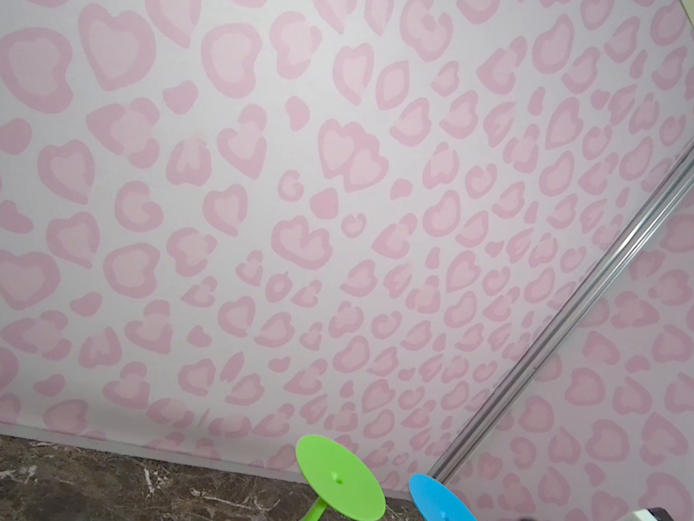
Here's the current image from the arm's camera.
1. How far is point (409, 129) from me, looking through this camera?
Around 63.4 centimeters
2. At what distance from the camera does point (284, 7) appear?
Around 49.8 centimeters
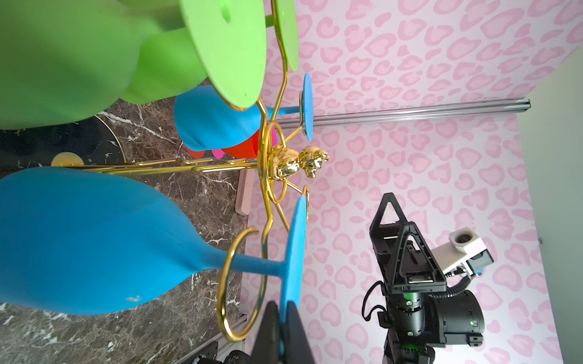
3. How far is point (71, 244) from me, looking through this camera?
Around 10.1 centimeters
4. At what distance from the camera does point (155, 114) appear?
Around 42.0 centimeters
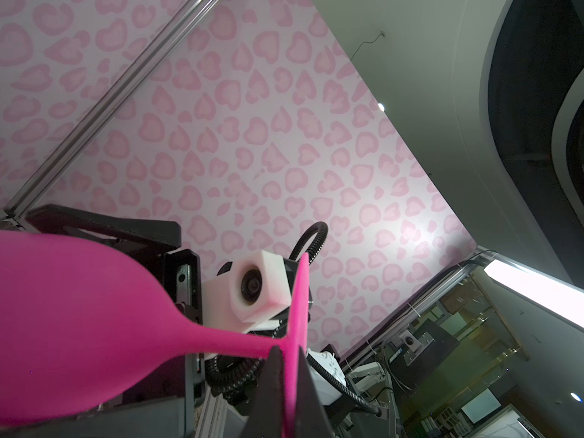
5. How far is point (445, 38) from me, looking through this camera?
Around 175.3 centimeters
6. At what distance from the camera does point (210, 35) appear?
Around 62.2 centimeters
